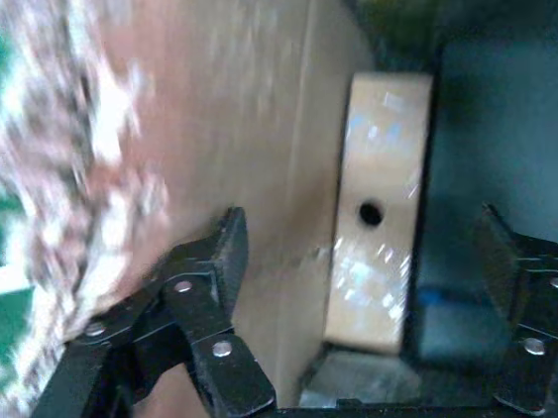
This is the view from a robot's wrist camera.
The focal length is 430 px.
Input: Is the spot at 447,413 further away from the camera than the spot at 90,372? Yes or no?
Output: No.
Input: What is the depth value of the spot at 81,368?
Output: Approximately 93mm.
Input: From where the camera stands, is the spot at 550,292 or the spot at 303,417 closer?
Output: The spot at 303,417.
